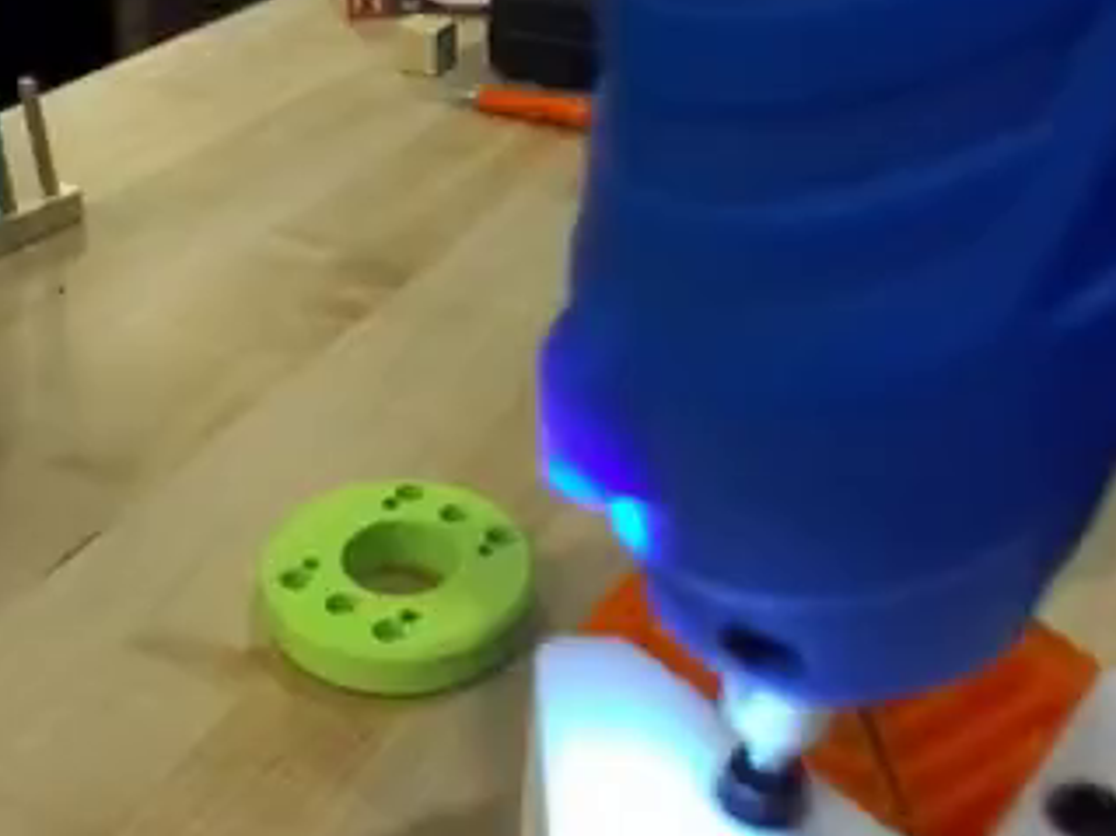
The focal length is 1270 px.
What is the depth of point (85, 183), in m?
0.697
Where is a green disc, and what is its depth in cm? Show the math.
Pixel: (397, 561)
Endpoints: (260, 587), (530, 587)
Span in the image = 530 - 260 = 270 px
Actual span ≈ 8.5 cm
Depth = focal length × actual span / span in the image = 1270 × 8.5 / 270 = 40.0 cm
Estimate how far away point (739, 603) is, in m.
0.123
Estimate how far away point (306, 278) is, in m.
0.611
